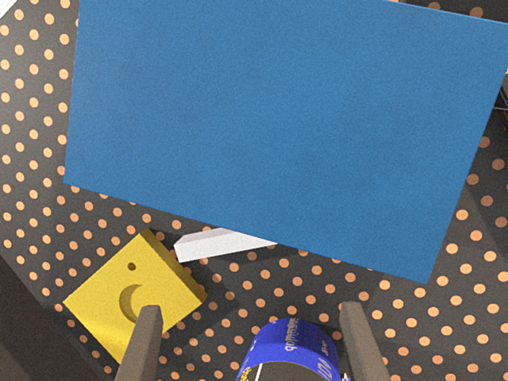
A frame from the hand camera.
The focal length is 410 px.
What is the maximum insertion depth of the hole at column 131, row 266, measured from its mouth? 0.008 m
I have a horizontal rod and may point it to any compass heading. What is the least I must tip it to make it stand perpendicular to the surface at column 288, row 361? 3 deg
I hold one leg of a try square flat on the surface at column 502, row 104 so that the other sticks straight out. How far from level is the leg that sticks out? 0 deg
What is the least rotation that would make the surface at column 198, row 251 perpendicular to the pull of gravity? 0 deg
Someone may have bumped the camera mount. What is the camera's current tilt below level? 72 deg
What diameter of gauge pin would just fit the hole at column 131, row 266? 0.008 m
